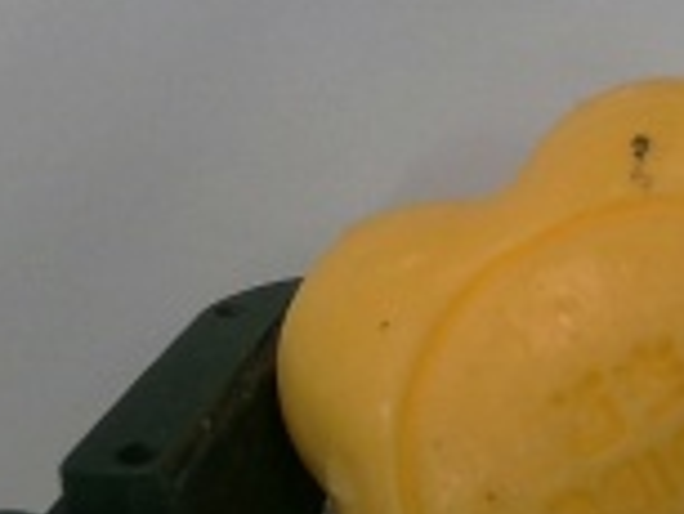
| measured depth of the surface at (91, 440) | 0.074 meters |
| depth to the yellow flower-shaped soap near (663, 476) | 0.060 meters |
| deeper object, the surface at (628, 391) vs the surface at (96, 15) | The surface at (96, 15) |
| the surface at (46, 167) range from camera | 0.129 meters |
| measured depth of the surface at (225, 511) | 0.075 meters |
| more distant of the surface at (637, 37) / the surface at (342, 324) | The surface at (637, 37) |
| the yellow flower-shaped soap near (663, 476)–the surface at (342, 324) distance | 0.026 meters |
